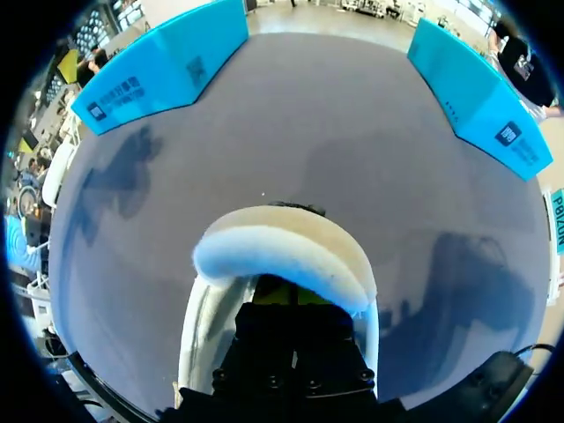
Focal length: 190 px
Query: Need depth of pixel (164, 283) from the camera. No need to be exact.
Result: about 14 centimetres
Query: Need depth of pixel (163, 293) from the camera. No need to be exact.
Result: about 14 centimetres
Query: Need depth of pixel (255, 93) from the camera. No need to be exact.
Result: about 21 centimetres
Query: Need depth of pixel (386, 112) from the camera. No need to be exact.
Result: about 20 centimetres
Query: Need depth of pixel (144, 136) from the camera. No need to be exact.
Result: about 20 centimetres
Query: Need depth of pixel (360, 222) from the camera. No need to be exact.
Result: about 16 centimetres
